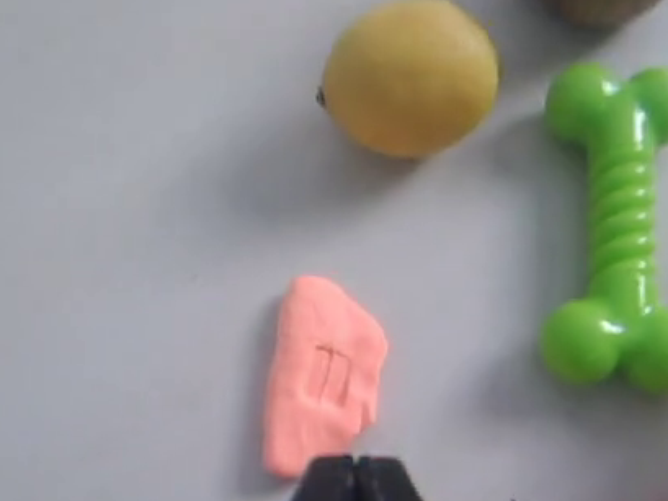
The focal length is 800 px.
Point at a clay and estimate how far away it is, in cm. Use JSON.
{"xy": [324, 374], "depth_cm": 30.9}
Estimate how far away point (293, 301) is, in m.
0.321
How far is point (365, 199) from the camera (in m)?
0.347
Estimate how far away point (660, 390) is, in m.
0.301
